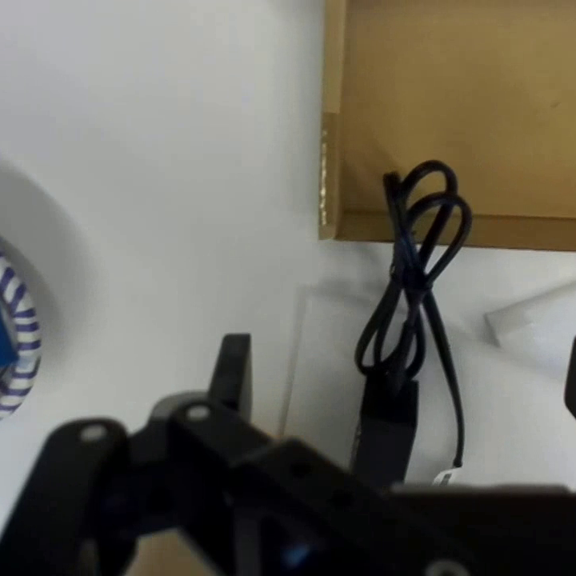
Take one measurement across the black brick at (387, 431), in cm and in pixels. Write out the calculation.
Actual size ≈ 2.8 cm
Edge pixels: (357, 425), (415, 437)
Apparent size = √((415 − 357)² + (437 − 425)²) = 59 px
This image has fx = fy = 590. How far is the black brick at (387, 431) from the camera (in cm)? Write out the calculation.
Depth = focal length × actual size ÷ apparent size = 590 × 2.8 ÷ 59 = 28.0 cm
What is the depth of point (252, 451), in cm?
9.8
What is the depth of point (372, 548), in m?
0.07
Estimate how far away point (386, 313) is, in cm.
28.7
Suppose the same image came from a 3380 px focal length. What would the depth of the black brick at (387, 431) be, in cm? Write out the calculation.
Depth = focal length × actual size ÷ apparent size = 3380 × 2.8 ÷ 59 = 160.4 cm
